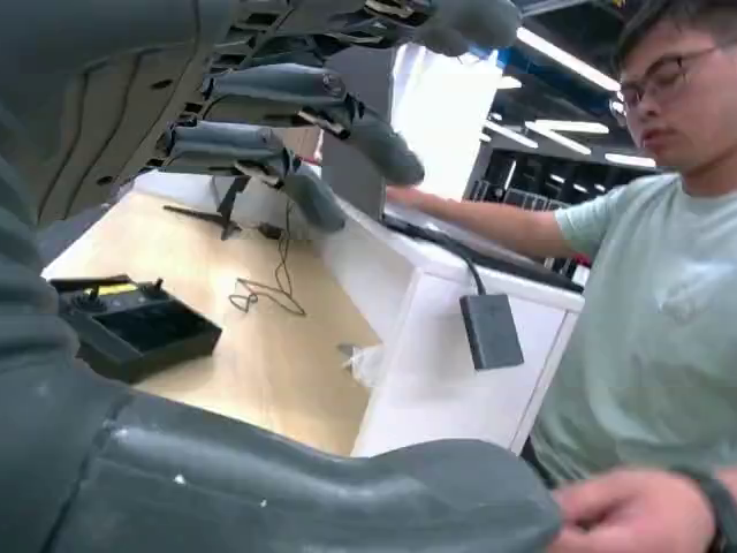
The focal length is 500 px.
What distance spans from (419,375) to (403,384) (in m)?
0.018

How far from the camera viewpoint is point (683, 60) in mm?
519

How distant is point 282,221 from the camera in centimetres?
169.7

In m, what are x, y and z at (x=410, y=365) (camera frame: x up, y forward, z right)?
(-0.086, 0.481, 0.041)

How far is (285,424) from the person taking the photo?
565 mm

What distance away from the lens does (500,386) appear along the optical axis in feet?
1.693

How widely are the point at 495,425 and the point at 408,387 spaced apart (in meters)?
0.118

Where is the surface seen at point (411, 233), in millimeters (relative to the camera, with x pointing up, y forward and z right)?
(47, 542, 47)

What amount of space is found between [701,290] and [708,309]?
2.2 cm

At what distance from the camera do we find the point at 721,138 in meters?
0.536

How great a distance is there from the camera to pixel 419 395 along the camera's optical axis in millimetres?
494

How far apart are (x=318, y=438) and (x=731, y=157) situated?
1.855ft

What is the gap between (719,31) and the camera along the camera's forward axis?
50.5 cm

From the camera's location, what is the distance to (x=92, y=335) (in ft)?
1.758

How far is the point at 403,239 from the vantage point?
525mm

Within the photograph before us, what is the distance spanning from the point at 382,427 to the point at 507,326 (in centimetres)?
16.1

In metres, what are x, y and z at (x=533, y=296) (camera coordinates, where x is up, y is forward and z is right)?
(-0.020, 0.497, 0.167)
